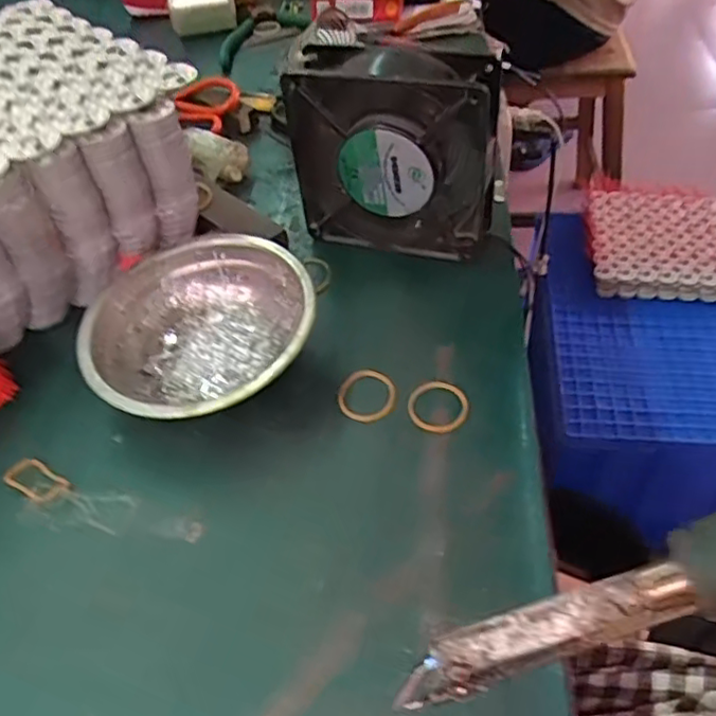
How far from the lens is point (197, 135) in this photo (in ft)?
1.73

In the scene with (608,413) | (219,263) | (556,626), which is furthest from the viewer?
(608,413)

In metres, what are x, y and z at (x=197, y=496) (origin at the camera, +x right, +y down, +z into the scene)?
(-0.080, 0.069, 0.337)

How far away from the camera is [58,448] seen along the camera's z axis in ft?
1.19

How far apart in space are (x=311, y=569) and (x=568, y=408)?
0.71 metres

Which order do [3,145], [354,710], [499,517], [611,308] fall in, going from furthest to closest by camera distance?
[611,308] → [3,145] → [499,517] → [354,710]

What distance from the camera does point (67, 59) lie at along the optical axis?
0.43 meters

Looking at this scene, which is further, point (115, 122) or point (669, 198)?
point (669, 198)

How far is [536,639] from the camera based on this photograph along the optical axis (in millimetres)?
215

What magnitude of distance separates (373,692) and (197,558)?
0.10m

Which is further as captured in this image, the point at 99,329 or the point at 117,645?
the point at 99,329

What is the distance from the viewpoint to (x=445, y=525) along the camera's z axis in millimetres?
315

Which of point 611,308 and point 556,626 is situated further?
point 611,308

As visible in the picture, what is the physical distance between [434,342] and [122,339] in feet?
0.60

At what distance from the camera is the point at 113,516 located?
333 millimetres

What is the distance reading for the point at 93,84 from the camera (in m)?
0.40

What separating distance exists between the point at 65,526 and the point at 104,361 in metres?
0.09

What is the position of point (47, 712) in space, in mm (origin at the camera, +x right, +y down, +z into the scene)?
(-125, 143, 271)

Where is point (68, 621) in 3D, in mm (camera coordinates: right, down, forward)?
(-127, 116, 295)

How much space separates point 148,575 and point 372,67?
0.968 feet

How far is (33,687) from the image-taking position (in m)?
0.28

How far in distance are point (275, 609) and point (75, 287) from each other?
0.819 ft

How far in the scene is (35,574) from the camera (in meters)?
0.31
